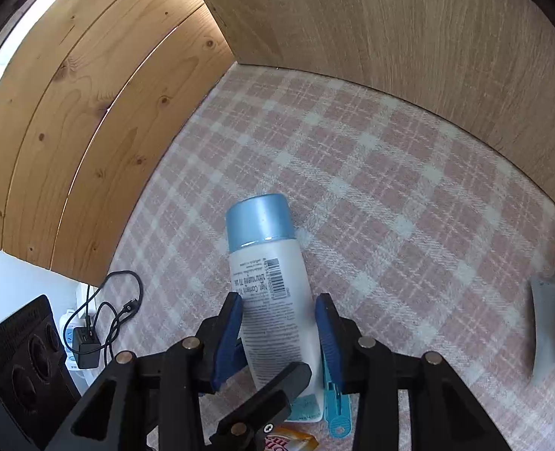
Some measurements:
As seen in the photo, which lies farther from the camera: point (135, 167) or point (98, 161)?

point (135, 167)

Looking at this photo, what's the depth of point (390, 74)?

12.8 cm

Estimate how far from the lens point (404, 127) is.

13.0 cm

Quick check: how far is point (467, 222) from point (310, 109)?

13.8 cm

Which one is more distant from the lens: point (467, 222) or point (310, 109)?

point (310, 109)

